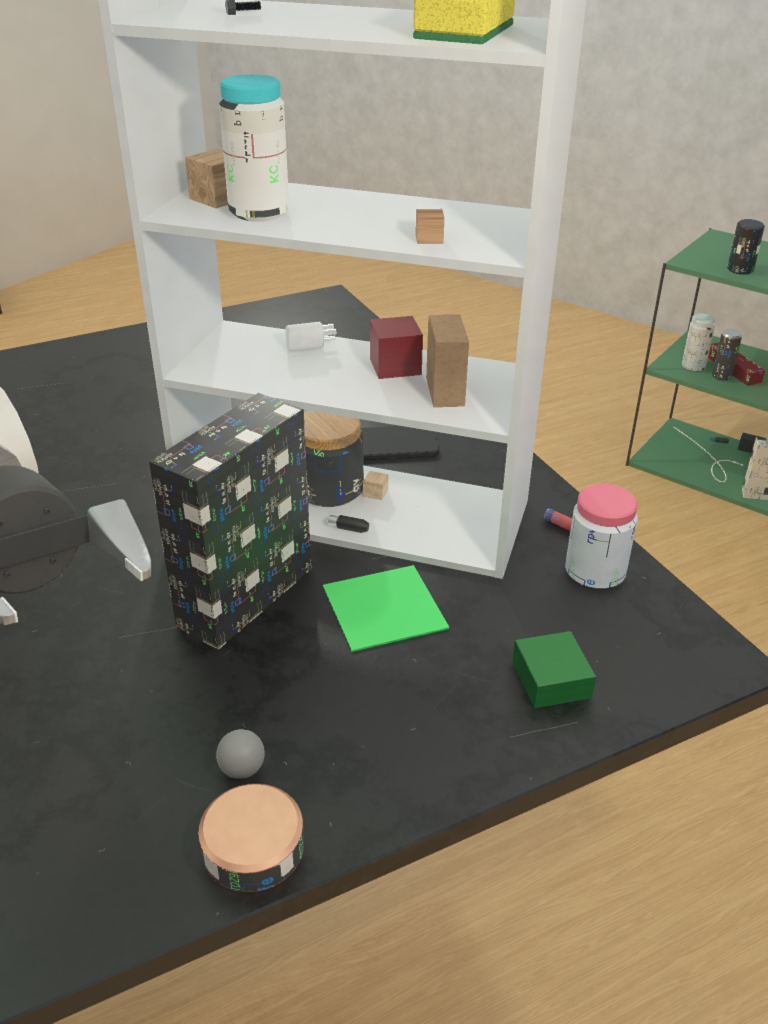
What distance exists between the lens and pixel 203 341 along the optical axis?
3.787 feet

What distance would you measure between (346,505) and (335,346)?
7.65 inches

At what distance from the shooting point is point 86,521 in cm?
71.0

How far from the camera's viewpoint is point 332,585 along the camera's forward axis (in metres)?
1.083

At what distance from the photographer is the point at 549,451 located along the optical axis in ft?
9.586

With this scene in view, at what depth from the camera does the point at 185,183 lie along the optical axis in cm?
104.8

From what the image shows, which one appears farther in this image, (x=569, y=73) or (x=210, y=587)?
(x=210, y=587)

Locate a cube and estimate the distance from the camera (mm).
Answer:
(396, 347), 1063 mm

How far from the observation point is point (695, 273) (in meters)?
2.457

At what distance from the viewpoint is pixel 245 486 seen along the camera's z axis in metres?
0.944

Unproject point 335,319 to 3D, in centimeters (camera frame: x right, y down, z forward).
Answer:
(-8.2, -32.6, 164.0)

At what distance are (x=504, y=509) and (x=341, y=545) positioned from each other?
0.690ft

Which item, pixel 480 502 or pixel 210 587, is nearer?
pixel 210 587

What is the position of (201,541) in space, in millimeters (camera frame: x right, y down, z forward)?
(-174, 28, 921)

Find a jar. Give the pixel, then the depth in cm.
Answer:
(254,147), 92.5 cm

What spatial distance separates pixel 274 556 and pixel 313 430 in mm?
188

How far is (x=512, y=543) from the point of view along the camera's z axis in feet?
3.722

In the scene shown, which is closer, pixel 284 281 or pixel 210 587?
pixel 210 587

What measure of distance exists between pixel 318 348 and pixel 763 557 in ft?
5.805
